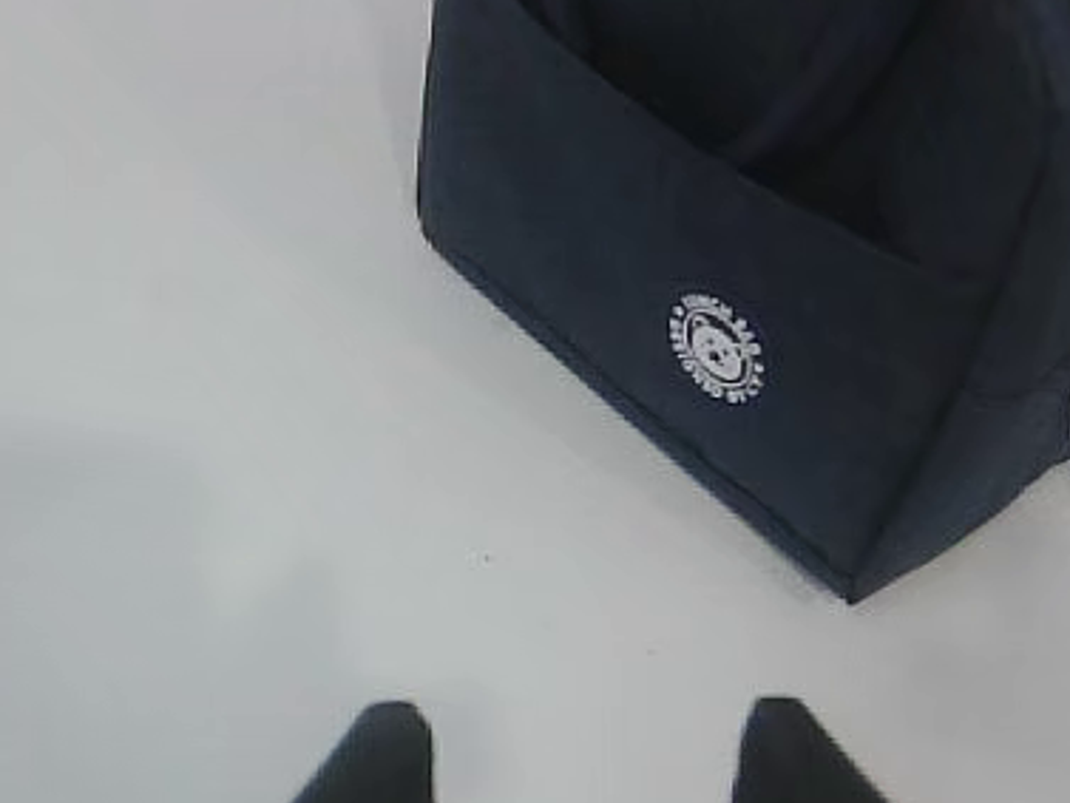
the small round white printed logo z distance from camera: 15 inches.
